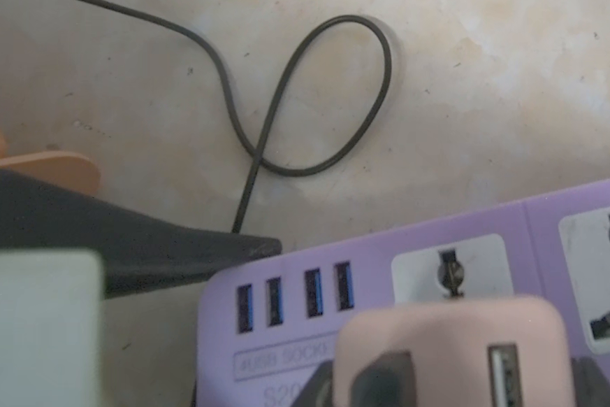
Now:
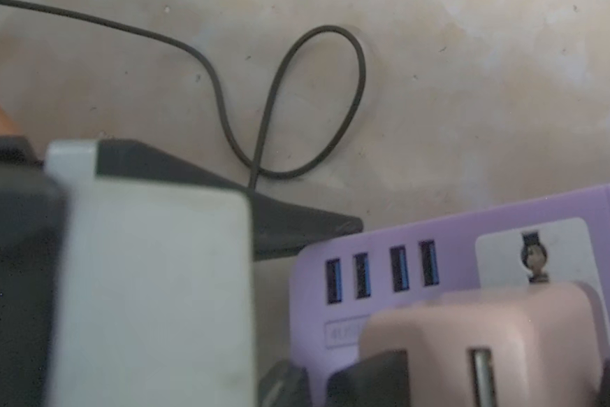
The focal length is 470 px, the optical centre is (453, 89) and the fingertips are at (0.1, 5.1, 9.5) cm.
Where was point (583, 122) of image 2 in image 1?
[599, 153]
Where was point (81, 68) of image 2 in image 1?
[57, 50]
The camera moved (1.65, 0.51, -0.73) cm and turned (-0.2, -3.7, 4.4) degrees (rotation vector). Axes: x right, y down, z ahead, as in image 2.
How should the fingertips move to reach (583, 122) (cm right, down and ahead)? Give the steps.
In image 1: (599, 153)
Lens distortion: small
With the camera's turn undone = (599, 153) rotated by (0.2, 3.7, -4.4) degrees = (637, 140)
Shift in x = 637 - 583 = 54 px
Pixels from centre = 637 - 453 = 184 px
Depth = (focal length * move right - pixels from centre * move ahead) / shift = (470 * 1.65 - 184 * (-0.73)) / 54 = (775.5 - (-134.32)) / 54 = 909.82 / 54 = 16.8 cm
Right of the camera = (x - centre x) * depth / focal length = (583 - 453) * 16.8 / 470 = 4.6 cm
Down from the camera = (y - centre y) * depth / focal length = (122 - 89) * 16.8 / 470 = 1.2 cm
From the fingertips = (right, down, depth) - fingertips = (4.6, 1.2, 16.8) - (0.1, 5.1, 9.5) = (4.5, -3.9, 7.3) cm
Is that point where the fingertips would close? no
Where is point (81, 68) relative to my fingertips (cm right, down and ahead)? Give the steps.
In image 1: (57, 50)
Lens distortion: small
With the camera's turn undone = (57, 50) rotated by (0.2, 3.7, -4.4) degrees = (104, 78)
Shift in x = 104 - 81 = 23 px
Pixels from centre = 104 - 453 = -349 px
Depth = (focal length * move right - pixels from centre * move ahead) / shift = (470 * 1.65 - (-349) * (-0.73)) / 23 = (775.5 - 254.77) / 23 = 520.73 / 23 = 22.6 cm
Right of the camera = (x - centre x) * depth / focal length = (81 - 453) * 22.6 / 470 = -17.9 cm
Down from the camera = (y - centre y) * depth / focal length = (68 - 89) * 22.6 / 470 = -1.0 cm
From the fingertips = (right, down, depth) - fingertips = (-17.9, -1.0, 22.6) - (0.1, 5.1, 9.5) = (-18.0, -6.1, 13.1) cm
Is that point where the fingertips would close? no
